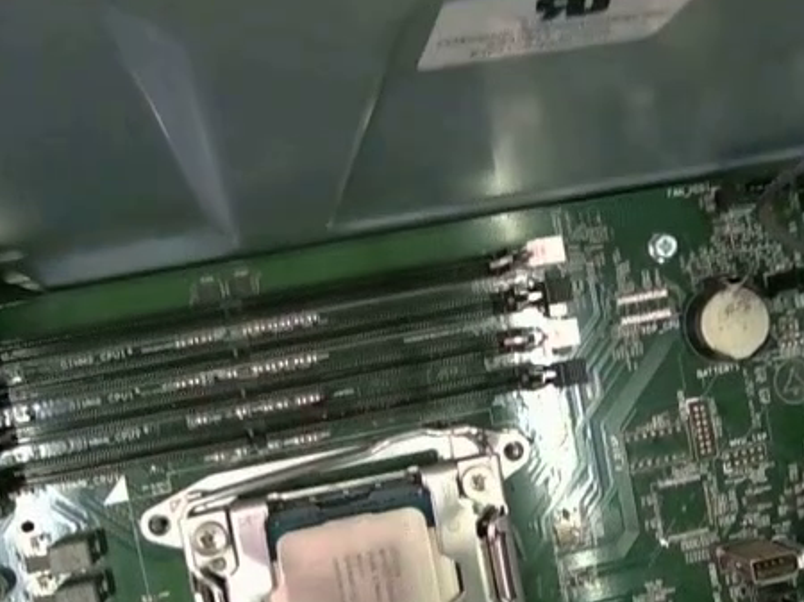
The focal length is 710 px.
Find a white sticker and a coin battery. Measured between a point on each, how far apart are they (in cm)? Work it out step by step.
White sticker: pixel (572, 15), depth ≈ 7.4 cm
Coin battery: pixel (726, 315), depth ≈ 19.0 cm
Offset in the image plane ≈ 8.1 cm
Depth offset = 19.0 − 7.4 = 11.6 cm
Straight-line distance = √(offset in the image plane² + depth offset²) = √(8.1² + 11.6²) = 14.1 cm
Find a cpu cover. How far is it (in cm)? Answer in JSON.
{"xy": [486, 563], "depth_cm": 18.4}
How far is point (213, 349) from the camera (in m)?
0.179
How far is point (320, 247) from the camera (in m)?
0.182
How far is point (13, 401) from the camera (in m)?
0.173
